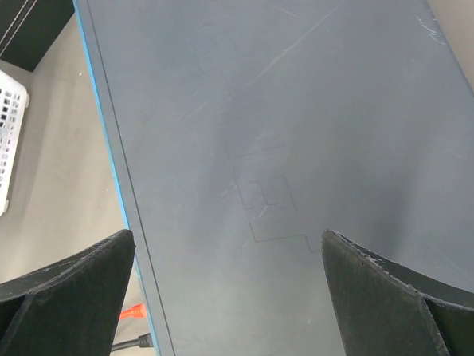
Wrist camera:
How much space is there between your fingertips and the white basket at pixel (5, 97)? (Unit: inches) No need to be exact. Approx. 17 in.
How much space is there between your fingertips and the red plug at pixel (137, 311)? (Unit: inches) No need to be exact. Approx. 8 in.
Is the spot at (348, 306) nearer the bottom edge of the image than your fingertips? Yes.
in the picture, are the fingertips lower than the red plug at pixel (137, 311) No.
